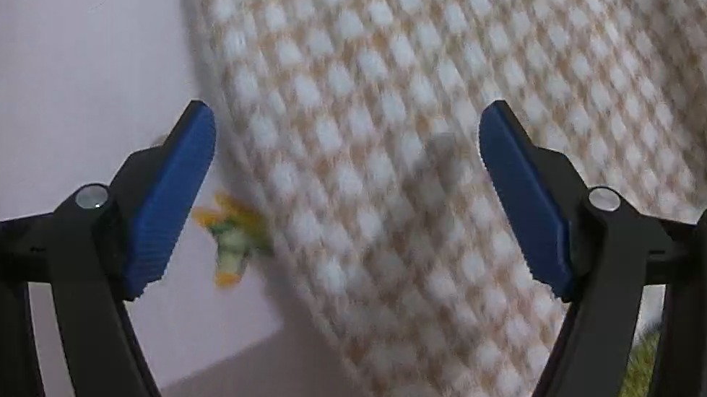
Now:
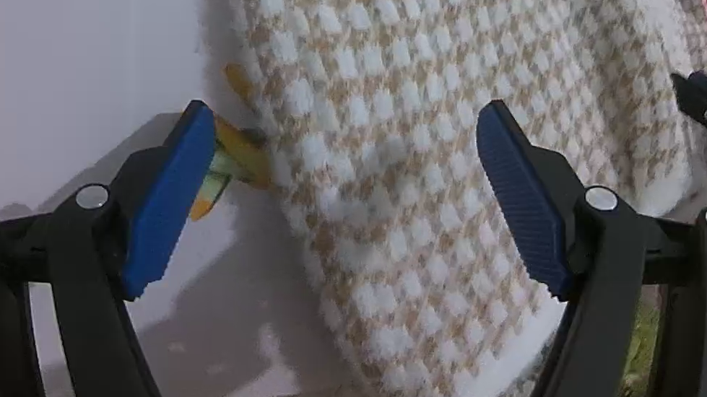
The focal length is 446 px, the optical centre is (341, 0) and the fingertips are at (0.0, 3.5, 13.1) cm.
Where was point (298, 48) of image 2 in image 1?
[277, 131]
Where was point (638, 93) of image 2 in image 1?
out of view
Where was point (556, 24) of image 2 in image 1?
[597, 13]
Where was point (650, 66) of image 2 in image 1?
out of view
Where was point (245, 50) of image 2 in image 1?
[232, 140]
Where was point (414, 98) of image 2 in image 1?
[417, 154]
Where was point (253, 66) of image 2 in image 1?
[238, 149]
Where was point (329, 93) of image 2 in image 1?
[313, 171]
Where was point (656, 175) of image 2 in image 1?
out of view
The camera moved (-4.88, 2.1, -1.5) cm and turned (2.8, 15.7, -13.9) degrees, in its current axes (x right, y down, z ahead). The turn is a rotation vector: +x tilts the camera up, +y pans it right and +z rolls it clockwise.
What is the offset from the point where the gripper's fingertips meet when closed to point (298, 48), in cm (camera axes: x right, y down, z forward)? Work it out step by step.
In image 1: (277, 131)
Lens distortion: small
Without the rotation = (277, 131) rotated by (-2.8, -15.7, 13.9) degrees = (106, 131)
Parallax in x = 106 - 298 = -192 px
Pixels from centre = 106 - 341 = -235 px
Depth = (focal length · move right - pixels from centre · move ahead) / parallax = (446 · (-4.88) - (-235) · (-1.5)) / (-192) = (-2176.48 - 352.5) / (-192) = -2528.98 / (-192) = 13.2 cm
Right of the camera = (x - centre x) · depth / focal length = (298 - 341) · 13.2 / 446 = -1.3 cm
Down from the camera = (y - centre y) · depth / focal length = (48 - 0) · 13.2 / 446 = 1.4 cm
Offset = (right, down, depth) - fingertips = (-1.3, 1.4, 13.2) - (0.0, 3.5, 13.1) = (-1.3, -2.1, 0.1) cm
Between the fingers? no
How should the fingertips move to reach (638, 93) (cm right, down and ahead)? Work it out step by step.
In image 1: out of view, so can't triangulate
Estimated depth ≈ 17.2 cm
Right of the camera ≈ 13.9 cm
Down from the camera ≈ 4.4 cm
Offset = (right, down, depth) - fingertips = (13.9, 4.4, 17.2) - (0.0, 3.5, 13.1) = (13.9, 0.9, 4.1) cm
Between the fingers? no
